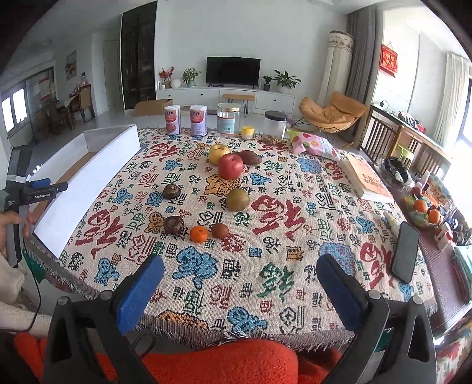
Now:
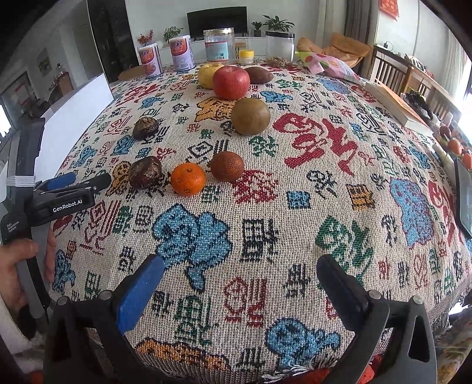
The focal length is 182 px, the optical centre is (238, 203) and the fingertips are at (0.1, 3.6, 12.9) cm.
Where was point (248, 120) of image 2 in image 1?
[235, 204]
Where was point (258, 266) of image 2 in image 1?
[228, 281]
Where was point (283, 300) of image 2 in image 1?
[238, 298]
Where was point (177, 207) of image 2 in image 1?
[191, 247]
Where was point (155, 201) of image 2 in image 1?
[179, 242]
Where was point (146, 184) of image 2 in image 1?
[175, 232]
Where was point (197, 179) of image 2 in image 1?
[204, 235]
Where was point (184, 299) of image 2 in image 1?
[190, 292]
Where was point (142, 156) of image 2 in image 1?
[169, 212]
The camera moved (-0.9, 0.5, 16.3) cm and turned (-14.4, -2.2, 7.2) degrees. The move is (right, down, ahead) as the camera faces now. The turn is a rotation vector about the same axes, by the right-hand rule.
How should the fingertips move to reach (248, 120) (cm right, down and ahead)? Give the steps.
In image 1: (235, 204)
Lens distortion: too large to triangulate
Estimated depth ≈ 19.5 cm
Right of the camera ≈ 1.1 cm
Down from the camera ≈ -9.6 cm
From the fingertips = (right, down, depth) − fingertips = (1.1, -9.6, 19.5) − (0.1, 3.6, 12.9) = (1.0, -13.2, 6.6) cm
Between the fingers? no
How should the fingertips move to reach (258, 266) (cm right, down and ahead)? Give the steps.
In image 1: (228, 281)
Lens distortion: too large to triangulate
Estimated depth ≈ 13.4 cm
Right of the camera ≈ 1.5 cm
Down from the camera ≈ 4.9 cm
From the fingertips = (right, down, depth) − fingertips = (1.5, 4.9, 13.4) − (0.1, 3.6, 12.9) = (1.4, 1.3, 0.5) cm
Between the fingers? maybe
